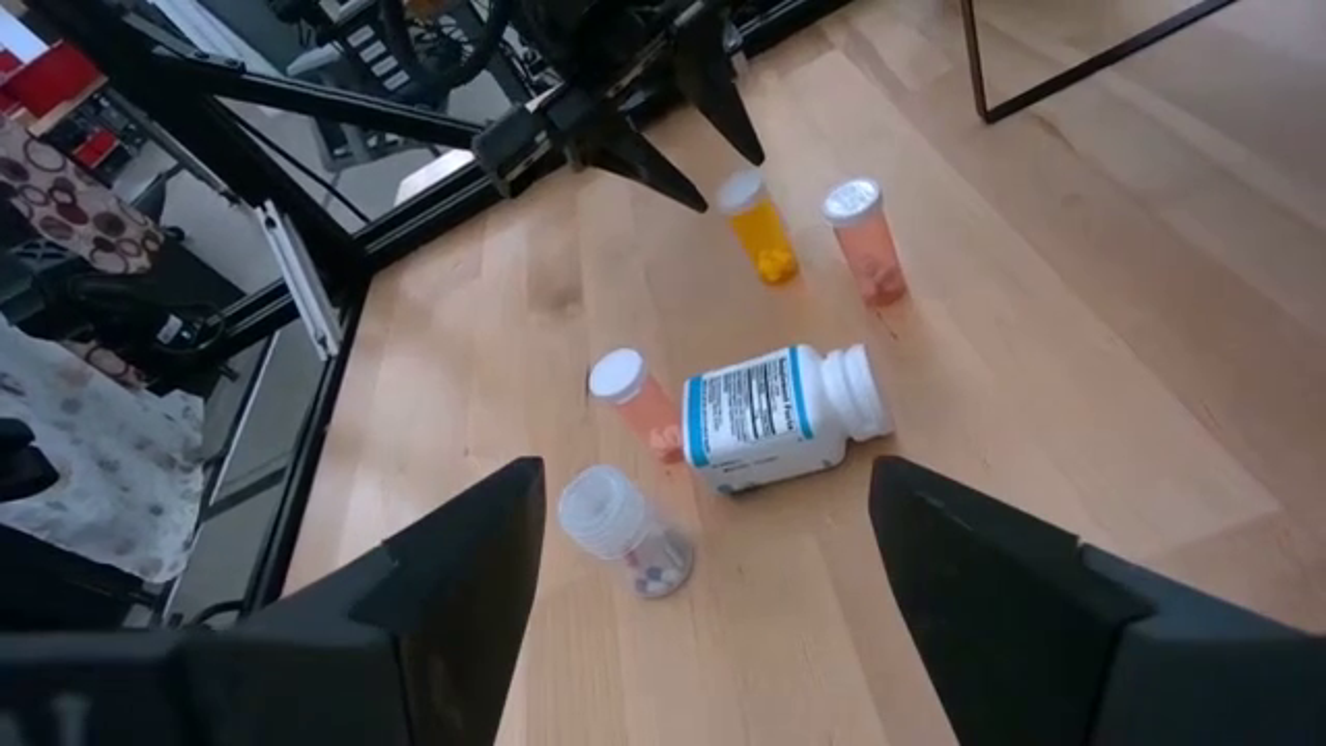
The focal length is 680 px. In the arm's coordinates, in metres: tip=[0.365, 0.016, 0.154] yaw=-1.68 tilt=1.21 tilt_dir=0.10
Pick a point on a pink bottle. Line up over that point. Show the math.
Pink bottle: at (854, 204)
Spot straight below the gripper: below the picture
Gap right in the picture ≈ 0.036 m
Gap up in the picture ≈ 0.199 m
Picture right, in the arm's axes = (cos(yaw), sin(yaw)) = (cos(-1.68), sin(-1.68)) = (-0.109, -0.994)
Picture up, in the arm's axes = (-sin(yaw), cos(yaw)) = (0.994, -0.109)
Move = gap right × picture right + gap up × picture up = 0.036 × (-0.109, -0.994) + 0.199 × (0.994, -0.109) = (0.194, -0.057) m
Goal = tip + move = (0.365, 0.016) + (0.194, -0.057) = (0.559, -0.041) m
Length of the move = √(0.194² + (-0.057)²) = 0.202 m
Lined up before moving (within 0.02 m)? 0.202 ≥ 0.02, so no
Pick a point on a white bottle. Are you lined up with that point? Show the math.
White bottle: at (775, 411)
Spot straight below the gripper: below the picture
Gap right in the picture ≈ -0.022 m
Gap up in the picture ≈ 0.120 m
Picture right, in the arm's axes = (cos(yaw), sin(yaw)) = (cos(-1.68), sin(-1.68)) = (-0.109, -0.994)
Picture up, in the arm's axes = (-sin(yaw), cos(yaw)) = (0.994, -0.109)
Move = gap right × picture right + gap up × picture up = -0.022 × (-0.109, -0.994) + 0.120 × (0.994, -0.109) = (0.122, 0.009) m
Goal = tip + move = (0.365, 0.016) + (0.122, 0.009) = (0.487, 0.025) m
Length of the move = √(0.122² + 0.009²) = 0.122 m
Lined up (within 0.02 m)? 0.122 ≥ 0.02, so no
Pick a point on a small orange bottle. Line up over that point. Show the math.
Small orange bottle: at (748, 208)
Spot straight below the gripper: below the picture
Gap right in the picture ≈ -0.013 m
Gap up in the picture ≈ 0.243 m
Picture right, in the arm's axes = (cos(yaw), sin(yaw)) = (cos(-1.68), sin(-1.68)) = (-0.109, -0.994)
Picture up, in the arm's axes = (-sin(yaw), cos(yaw)) = (0.994, -0.109)
Move = gap right × picture right + gap up × picture up = -0.013 × (-0.109, -0.994) + 0.243 × (0.994, -0.109) = (0.243, -0.014) m
Goal = tip + move = (0.365, 0.016) + (0.243, -0.014) = (0.608, 0.002) m
Length of the move = √(0.243² + (-0.014)²) = 0.243 m
Lined up before moving (within 0.02 m)? 0.243 ≥ 0.02, so no
